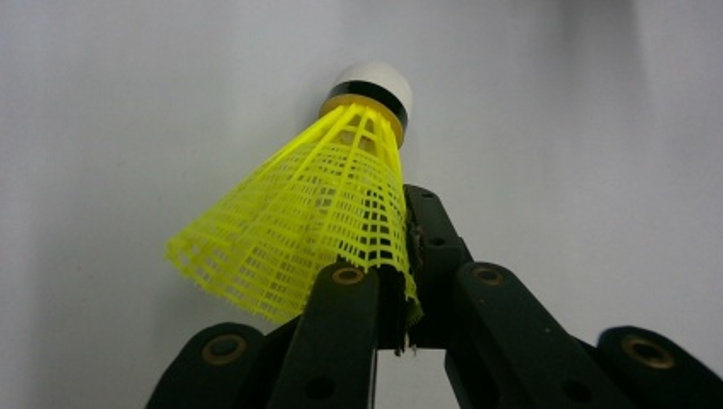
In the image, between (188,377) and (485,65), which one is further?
(485,65)

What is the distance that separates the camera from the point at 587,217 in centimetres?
14.8

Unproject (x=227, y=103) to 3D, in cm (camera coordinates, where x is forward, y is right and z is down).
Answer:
(12.8, -4.7, -3.5)

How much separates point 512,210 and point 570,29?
3.42 inches

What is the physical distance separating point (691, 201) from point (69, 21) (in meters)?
0.249

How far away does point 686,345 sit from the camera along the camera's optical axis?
14.8 cm

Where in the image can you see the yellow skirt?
(316, 230)

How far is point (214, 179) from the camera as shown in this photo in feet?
0.406

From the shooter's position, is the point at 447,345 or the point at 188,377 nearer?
the point at 188,377

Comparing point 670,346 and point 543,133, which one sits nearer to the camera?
point 670,346

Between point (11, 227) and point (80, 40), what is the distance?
0.209 feet

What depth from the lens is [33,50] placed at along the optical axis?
0.389 feet

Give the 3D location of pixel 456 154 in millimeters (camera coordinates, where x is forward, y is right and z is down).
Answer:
(142, 36, -19)

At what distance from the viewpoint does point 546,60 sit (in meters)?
0.156

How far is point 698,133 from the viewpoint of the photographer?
164 millimetres

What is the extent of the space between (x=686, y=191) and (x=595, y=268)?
0.058 meters

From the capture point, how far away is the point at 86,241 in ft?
0.372

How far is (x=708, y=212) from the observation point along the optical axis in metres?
0.159
